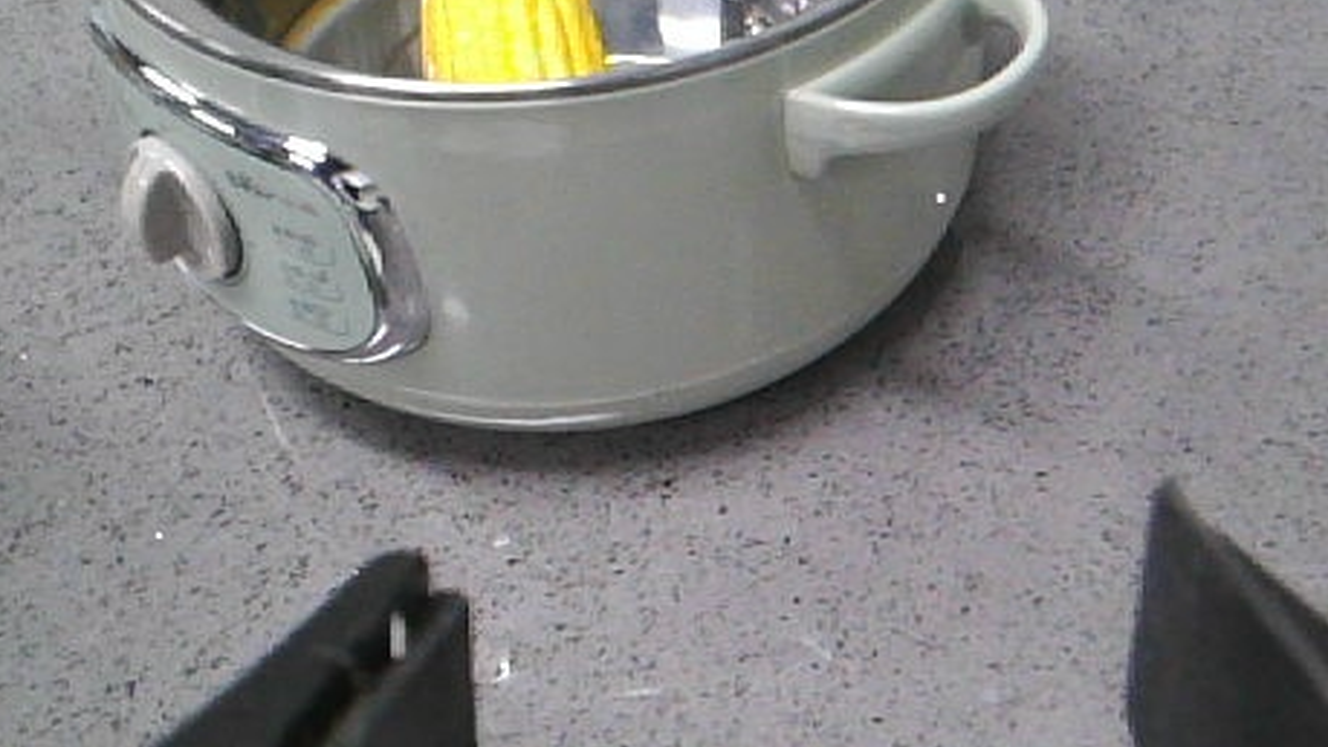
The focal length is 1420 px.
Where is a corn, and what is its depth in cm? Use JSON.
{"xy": [507, 13], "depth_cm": 39.2}
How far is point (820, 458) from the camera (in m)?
0.400
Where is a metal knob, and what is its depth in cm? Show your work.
Location: (175, 212)
Edges: (130, 153), (222, 276)
Size in pixels = √((222 - 130)² + (276 - 153)²) = 154 px
Actual size ≈ 3.6 cm
Distance = focal length × actual size / size in pixels = 1420 × 3.6 / 154 = 33.2 cm
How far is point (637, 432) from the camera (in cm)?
40.8
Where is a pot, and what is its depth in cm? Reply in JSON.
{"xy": [637, 241], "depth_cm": 33.4}
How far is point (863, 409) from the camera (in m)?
0.412
